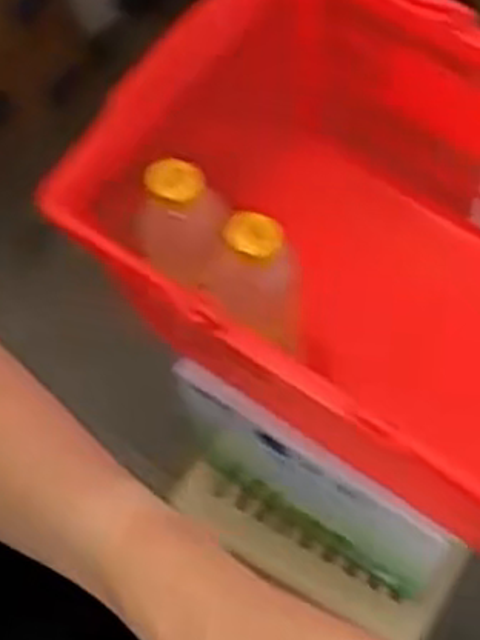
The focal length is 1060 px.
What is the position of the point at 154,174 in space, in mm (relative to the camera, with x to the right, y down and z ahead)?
(-52, -90, 665)

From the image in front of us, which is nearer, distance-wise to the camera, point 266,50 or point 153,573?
point 153,573

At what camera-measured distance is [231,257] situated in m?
0.682

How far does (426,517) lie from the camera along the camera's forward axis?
787 mm

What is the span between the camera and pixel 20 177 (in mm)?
1655

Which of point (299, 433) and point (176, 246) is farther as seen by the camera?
point (299, 433)

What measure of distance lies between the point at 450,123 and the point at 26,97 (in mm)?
1029

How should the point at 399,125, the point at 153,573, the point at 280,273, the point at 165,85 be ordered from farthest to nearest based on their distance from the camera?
the point at 399,125 → the point at 165,85 → the point at 280,273 → the point at 153,573

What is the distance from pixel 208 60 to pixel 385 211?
0.677 feet

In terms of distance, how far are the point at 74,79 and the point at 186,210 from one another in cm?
126.2

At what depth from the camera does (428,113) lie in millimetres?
810

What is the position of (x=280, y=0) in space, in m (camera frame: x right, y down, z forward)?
(0.030, -0.229, 0.765)

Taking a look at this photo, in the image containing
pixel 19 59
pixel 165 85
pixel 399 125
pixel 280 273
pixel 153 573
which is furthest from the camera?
pixel 19 59

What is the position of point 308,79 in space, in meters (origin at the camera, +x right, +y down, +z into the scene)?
(0.054, -0.190, 0.835)

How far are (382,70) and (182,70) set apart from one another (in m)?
0.151

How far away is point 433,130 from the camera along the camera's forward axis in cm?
82.0

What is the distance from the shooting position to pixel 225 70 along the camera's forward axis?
0.825 m

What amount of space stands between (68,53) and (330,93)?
40.96 inches

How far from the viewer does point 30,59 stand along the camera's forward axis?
166.4cm

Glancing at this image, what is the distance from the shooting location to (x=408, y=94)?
0.805 m

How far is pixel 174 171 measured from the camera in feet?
2.183

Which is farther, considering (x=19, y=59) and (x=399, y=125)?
(x=19, y=59)

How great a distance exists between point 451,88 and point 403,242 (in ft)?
0.542
